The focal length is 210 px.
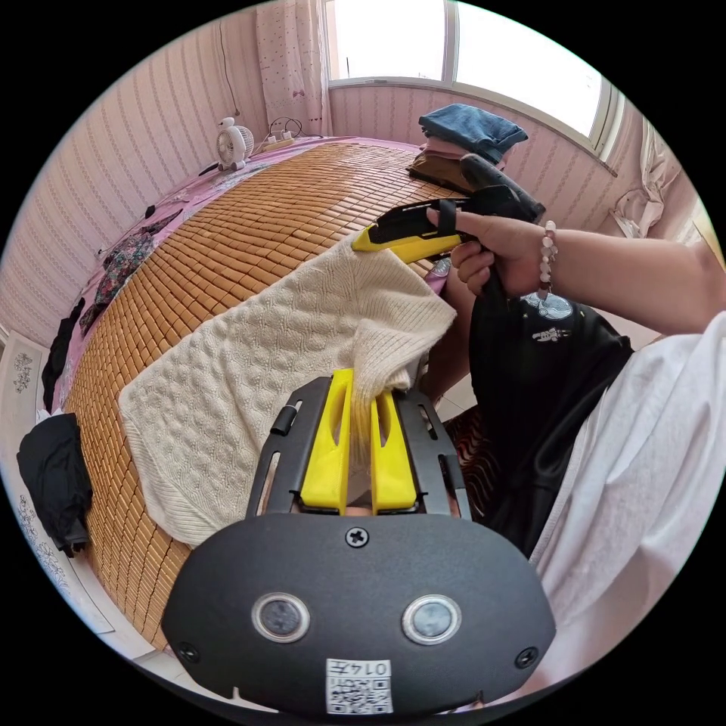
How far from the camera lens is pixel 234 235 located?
40.0cm

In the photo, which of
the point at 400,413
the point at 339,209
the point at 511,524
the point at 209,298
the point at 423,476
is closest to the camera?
the point at 423,476

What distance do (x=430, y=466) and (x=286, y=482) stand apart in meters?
0.050

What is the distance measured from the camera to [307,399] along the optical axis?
96 mm

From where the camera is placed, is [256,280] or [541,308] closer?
[541,308]

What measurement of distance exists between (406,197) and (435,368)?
1.458 ft

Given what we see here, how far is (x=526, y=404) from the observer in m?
0.195

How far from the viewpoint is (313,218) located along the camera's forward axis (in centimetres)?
39.0

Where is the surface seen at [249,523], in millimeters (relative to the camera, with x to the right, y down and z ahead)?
(-33, 43, 44)

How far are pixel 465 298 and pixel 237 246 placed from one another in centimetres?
48.9

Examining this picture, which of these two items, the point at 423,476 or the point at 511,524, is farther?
the point at 511,524

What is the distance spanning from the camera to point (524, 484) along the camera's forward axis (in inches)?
6.90

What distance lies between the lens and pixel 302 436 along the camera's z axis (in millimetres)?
78

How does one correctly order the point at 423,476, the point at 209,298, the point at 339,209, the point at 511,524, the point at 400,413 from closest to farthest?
the point at 423,476
the point at 400,413
the point at 511,524
the point at 209,298
the point at 339,209

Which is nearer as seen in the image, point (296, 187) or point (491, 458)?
point (491, 458)

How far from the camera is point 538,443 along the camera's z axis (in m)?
0.172

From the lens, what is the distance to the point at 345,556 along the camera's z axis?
0.131ft

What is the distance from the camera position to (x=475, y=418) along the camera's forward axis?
34.0 cm

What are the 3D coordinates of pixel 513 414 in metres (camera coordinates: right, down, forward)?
(0.172, 0.053, 0.212)

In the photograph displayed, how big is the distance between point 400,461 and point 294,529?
43 millimetres

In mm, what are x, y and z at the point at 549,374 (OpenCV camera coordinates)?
(191, 5, 174)

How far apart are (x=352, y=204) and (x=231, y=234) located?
0.310 metres

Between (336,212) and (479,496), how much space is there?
593mm
